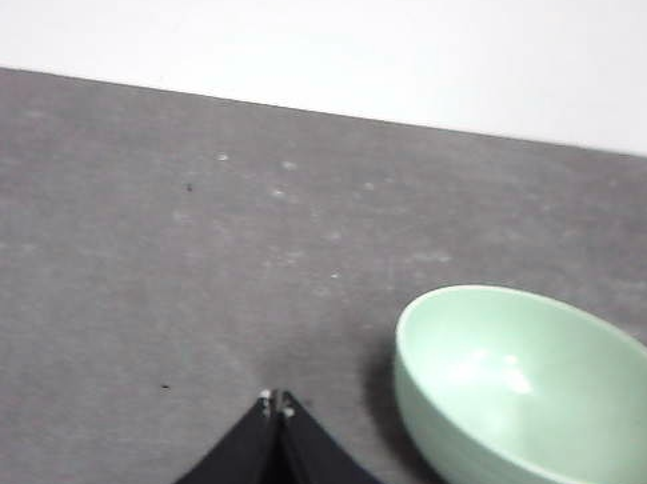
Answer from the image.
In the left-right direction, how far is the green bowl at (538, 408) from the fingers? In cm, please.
14.2 to the right
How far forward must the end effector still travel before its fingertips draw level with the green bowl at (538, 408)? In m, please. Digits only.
0.172
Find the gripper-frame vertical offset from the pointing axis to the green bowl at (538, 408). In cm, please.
10.4 down
